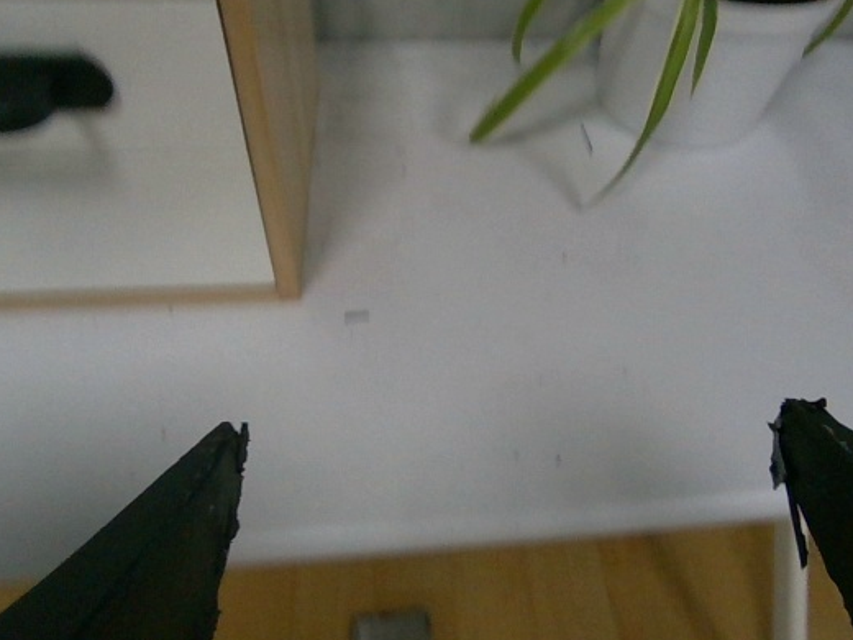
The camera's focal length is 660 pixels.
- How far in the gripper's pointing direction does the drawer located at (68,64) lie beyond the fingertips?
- 211 millimetres
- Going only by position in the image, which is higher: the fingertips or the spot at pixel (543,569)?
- the fingertips
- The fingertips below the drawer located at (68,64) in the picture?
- yes
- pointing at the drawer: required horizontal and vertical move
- left by 163 millimetres, up by 10 millimetres
